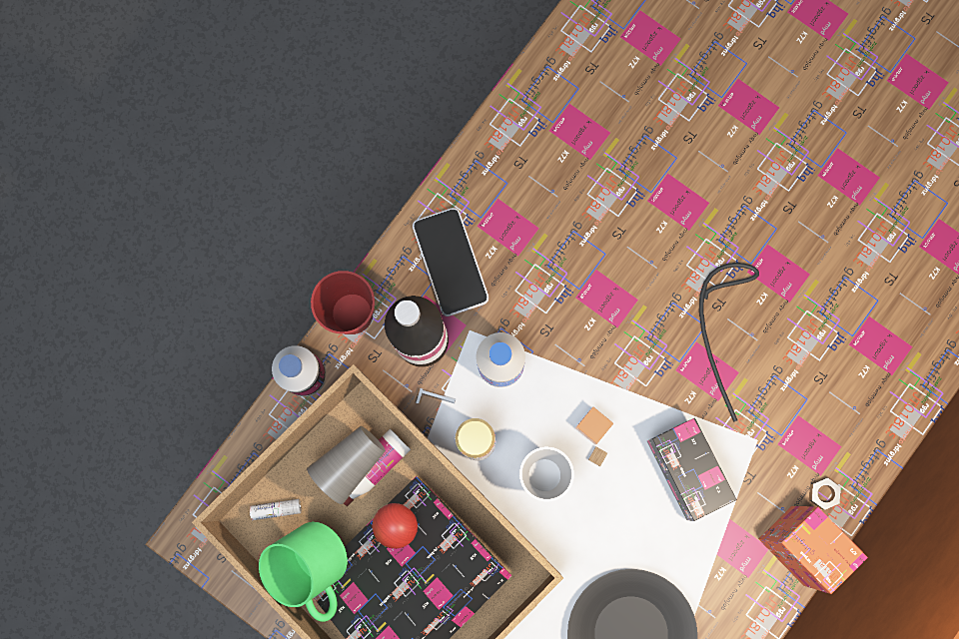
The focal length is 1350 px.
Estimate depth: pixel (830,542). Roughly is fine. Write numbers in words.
Six feet
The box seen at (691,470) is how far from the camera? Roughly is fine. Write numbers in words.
Six feet
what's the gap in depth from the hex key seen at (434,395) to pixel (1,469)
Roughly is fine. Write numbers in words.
Three feet
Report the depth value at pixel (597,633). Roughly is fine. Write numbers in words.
Six feet
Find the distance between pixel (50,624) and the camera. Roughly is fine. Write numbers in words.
Nine feet
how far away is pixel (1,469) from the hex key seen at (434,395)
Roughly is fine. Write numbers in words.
Four feet
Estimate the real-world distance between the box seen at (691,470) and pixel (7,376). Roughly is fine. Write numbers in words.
Five feet
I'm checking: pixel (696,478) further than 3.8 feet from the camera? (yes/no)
Yes
